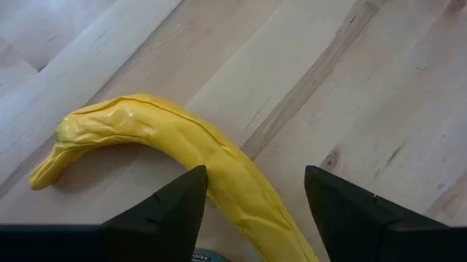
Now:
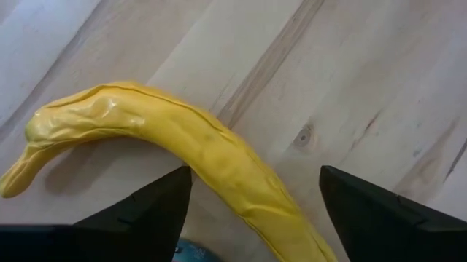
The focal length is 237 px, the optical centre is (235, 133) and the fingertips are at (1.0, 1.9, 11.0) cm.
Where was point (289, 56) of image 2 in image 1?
[318, 88]
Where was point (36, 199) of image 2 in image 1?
[56, 200]
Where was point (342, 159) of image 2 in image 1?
[366, 186]
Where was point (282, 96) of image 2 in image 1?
[311, 123]
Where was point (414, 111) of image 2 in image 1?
[438, 146]
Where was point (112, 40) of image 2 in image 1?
[161, 63]
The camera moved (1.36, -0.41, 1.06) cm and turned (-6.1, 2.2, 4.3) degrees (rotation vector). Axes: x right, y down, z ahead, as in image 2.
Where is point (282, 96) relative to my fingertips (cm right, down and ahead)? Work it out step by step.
Match in image 1: (311, 123)
Lens distortion: small
Without the rotation = (311, 123) rotated by (6.1, -2.2, -4.3) degrees = (300, 92)
Disparity in x = 300 − 282 = 18 px
Pixels from centre = 300 − 235 = 65 px
Depth = (focal length × move right − pixels from centre × move ahead) ÷ disparity = (237 × 1.36 − 65 × 1.06) ÷ 18 = (322.32 − 68.9) ÷ 18 = 253.42 ÷ 18 = 14.1 cm
Right of the camera = (x − centre x) × depth ÷ focal length = (282 − 235) × 14.1 ÷ 237 = 2.8 cm
Down from the camera = (y − centre y) × depth ÷ focal length = (96 − 133) × 14.1 ÷ 237 = -2.2 cm
Offset = (right, down, depth) − fingertips = (2.8, -2.2, 14.1) − (1.0, 1.9, 11.0) = (1.8, -4.1, 3.1) cm
Between the fingers? no
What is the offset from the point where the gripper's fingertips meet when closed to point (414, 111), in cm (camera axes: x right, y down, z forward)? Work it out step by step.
Match in image 1: (438, 146)
Lens distortion: small
Without the rotation = (438, 146) rotated by (6.1, -2.2, -4.3) degrees = (423, 106)
Disparity in x = 423 − 414 = 9 px, too small to triangulate
Depth by eye ≈ 14.0 cm
Right of the camera = (x − centre x) × depth ÷ focal length = (414 − 235) × 14.0 ÷ 237 = 10.6 cm
Down from the camera = (y − centre y) × depth ÷ focal length = (111 − 133) × 14.0 ÷ 237 = -1.3 cm
Offset = (right, down, depth) − fingertips = (10.6, -1.3, 14.0) − (1.0, 1.9, 11.0) = (9.6, -3.2, 3.0) cm
Between the fingers? no
